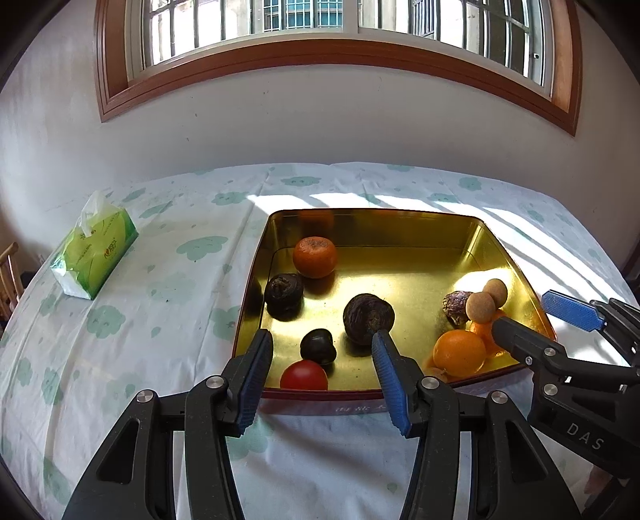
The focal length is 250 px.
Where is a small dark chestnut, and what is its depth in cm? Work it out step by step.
Position in the image: (317, 346)
Endpoints: (302, 339), (336, 353)
Size in pixels = sqrt((336 - 302)^2 + (353 - 339)^2) = 37 px
Real size: about 2.6 cm
Distance from the camera = focal length * real size / size in pixels = 250 * 2.6 / 37 = 17.6 cm
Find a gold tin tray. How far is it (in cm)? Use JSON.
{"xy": [400, 223], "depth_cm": 24.8}
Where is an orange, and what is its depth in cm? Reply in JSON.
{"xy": [314, 256], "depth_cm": 21.9}
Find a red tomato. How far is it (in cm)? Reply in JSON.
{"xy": [303, 376], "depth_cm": 14.2}
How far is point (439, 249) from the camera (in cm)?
26.6
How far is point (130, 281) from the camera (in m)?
0.234
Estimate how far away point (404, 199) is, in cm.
35.7
